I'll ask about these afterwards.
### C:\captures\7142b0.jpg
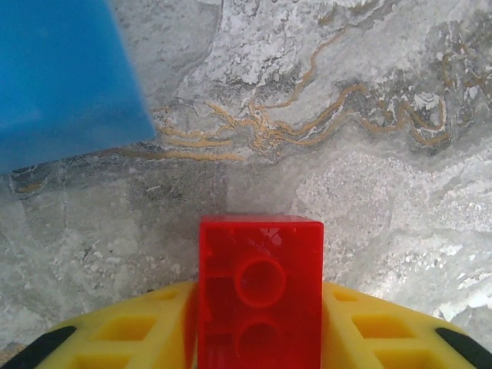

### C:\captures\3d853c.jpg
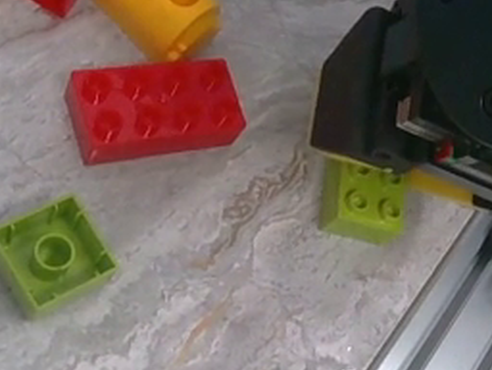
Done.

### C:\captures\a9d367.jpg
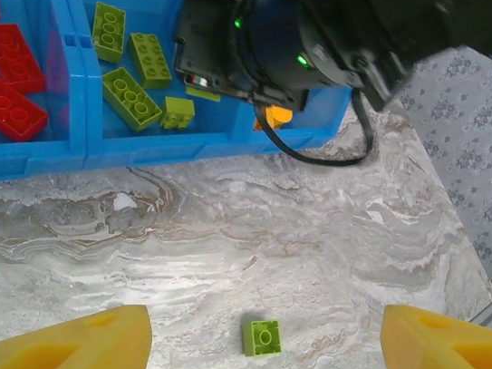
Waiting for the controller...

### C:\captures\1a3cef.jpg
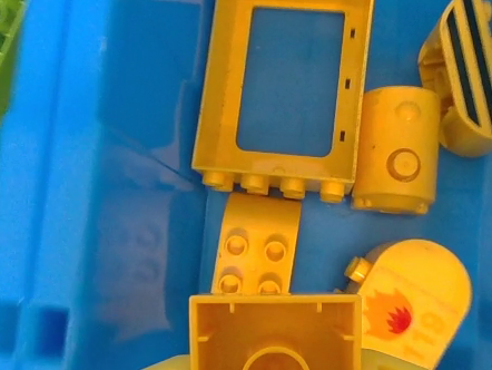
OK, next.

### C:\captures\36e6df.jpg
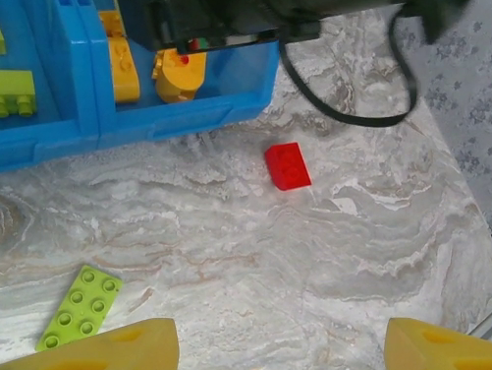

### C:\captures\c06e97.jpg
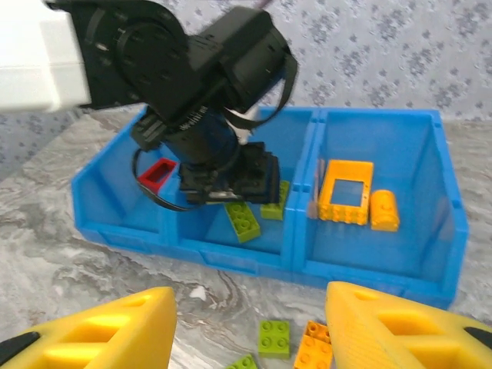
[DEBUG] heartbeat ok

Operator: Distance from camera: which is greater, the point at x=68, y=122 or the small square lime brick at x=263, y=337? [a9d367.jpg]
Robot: small square lime brick at x=263, y=337
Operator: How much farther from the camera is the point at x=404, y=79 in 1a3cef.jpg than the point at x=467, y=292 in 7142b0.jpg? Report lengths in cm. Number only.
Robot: 8.5
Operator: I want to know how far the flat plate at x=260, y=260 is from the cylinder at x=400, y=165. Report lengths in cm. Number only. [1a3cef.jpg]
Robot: 6.8
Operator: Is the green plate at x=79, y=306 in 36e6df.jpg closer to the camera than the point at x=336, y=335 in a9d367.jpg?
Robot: Yes.
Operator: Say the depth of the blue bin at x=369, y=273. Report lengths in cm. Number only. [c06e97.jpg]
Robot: 30.2
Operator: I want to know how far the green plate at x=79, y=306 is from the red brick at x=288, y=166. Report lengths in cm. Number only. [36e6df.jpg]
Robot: 21.9
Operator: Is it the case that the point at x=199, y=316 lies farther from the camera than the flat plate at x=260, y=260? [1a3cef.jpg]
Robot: No.
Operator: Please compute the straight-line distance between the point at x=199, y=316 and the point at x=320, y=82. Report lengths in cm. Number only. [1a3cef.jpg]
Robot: 14.9
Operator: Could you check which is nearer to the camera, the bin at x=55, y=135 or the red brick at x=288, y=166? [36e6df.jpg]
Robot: bin
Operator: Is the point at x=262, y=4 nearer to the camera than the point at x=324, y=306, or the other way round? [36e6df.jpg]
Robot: point at x=262, y=4
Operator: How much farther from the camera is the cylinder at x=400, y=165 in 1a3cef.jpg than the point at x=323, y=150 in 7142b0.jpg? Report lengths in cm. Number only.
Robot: 6.3
